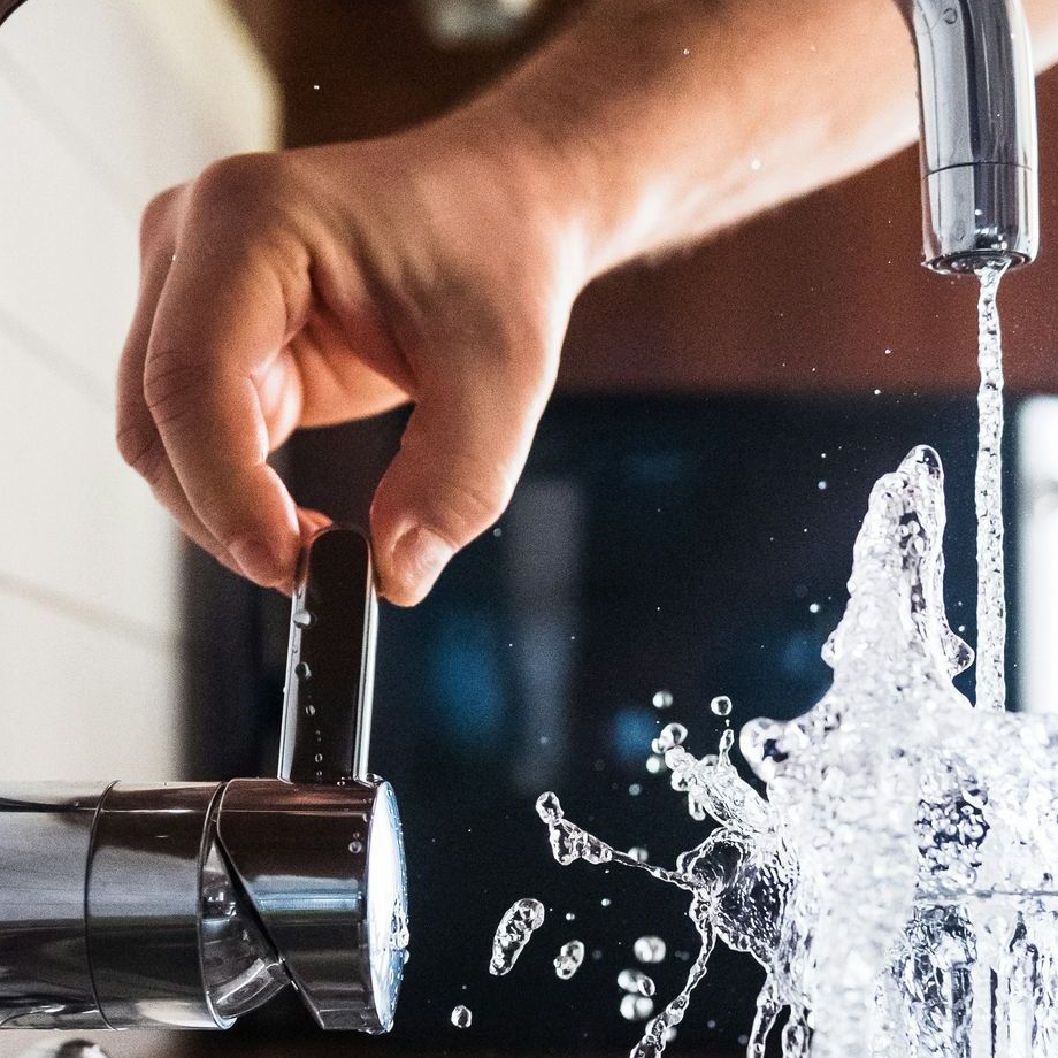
Q: How long is the small metal knob at pixel (327, 807)?
A) 45.9 cm
B) 4.4 cm
C) 9.6 cm
D) 20.9 cm
A: C
Q: I'm about to grab the small metal knob at pixel (327, 807). How wide is it?
A) 1.6 cm
B) 0.7 cm
C) 3.4 cm
A: C
Q: Depth reading at the chrome sink fitting at pixel (196, 859)?
A) 58.3 cm
B) 31.0 cm
C) 109.6 cm
D) 206.2 cm
A: A
Q: Tell me the distance from the camera to the small metal knob at pixel (327, 807).
A) 277.3 cm
B) 127.7 cm
C) 602.4 cm
D) 58.8 cm
A: D
